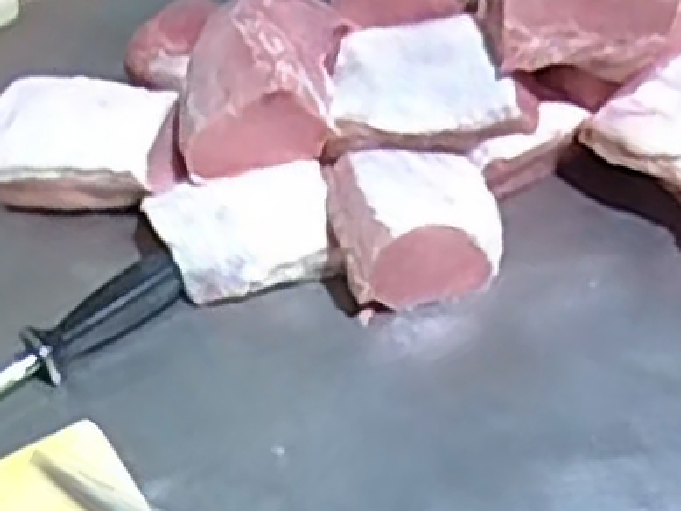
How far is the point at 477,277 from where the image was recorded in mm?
897

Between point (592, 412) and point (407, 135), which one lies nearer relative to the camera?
point (592, 412)

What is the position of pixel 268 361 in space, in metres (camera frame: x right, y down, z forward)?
(-0.051, 0.076, 0.883)

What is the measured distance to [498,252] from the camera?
915 millimetres

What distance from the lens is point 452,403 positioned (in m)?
0.839

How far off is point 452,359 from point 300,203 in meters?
0.167

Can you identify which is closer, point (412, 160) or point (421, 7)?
point (412, 160)

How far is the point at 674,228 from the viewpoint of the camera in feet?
3.097

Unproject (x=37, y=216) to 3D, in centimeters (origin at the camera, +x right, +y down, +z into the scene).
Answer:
(-24.9, -3.2, 100.2)

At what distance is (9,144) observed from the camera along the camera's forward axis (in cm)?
100.5

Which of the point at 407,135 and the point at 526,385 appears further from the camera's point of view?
the point at 407,135

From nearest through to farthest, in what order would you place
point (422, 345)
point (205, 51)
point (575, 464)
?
1. point (575, 464)
2. point (422, 345)
3. point (205, 51)

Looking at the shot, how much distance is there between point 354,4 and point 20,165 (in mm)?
315

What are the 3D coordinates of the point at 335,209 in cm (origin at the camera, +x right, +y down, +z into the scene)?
(-0.4, -3.4, 90.7)

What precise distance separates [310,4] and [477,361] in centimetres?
32.3

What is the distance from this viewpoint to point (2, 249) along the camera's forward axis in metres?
0.977

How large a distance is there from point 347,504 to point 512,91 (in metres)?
0.340

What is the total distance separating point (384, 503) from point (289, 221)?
0.241 m

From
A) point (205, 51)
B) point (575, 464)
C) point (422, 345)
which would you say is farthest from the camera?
point (205, 51)

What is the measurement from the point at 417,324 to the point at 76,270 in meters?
0.270

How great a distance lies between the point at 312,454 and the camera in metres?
0.804

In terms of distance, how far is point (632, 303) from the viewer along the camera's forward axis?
0.906m

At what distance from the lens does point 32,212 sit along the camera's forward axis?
1.002 meters
